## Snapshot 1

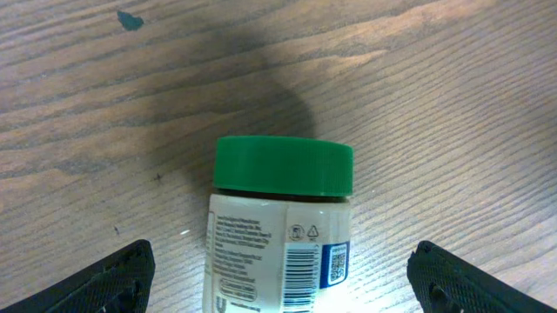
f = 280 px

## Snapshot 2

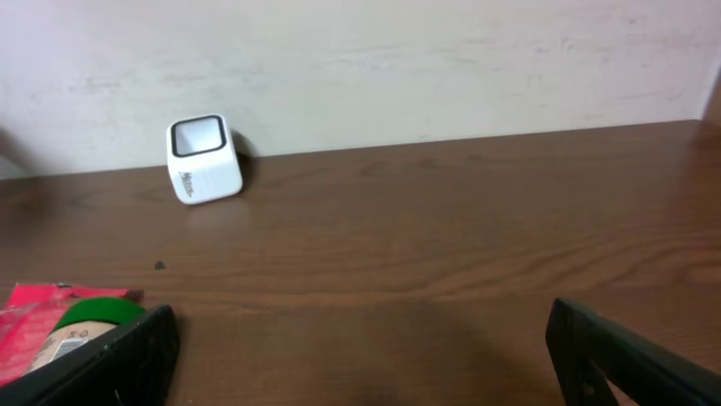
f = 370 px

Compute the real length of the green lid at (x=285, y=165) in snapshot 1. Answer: 2.3 in.
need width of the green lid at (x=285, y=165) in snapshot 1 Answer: 0.9 in.
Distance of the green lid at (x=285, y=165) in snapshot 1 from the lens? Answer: 4.2 in.
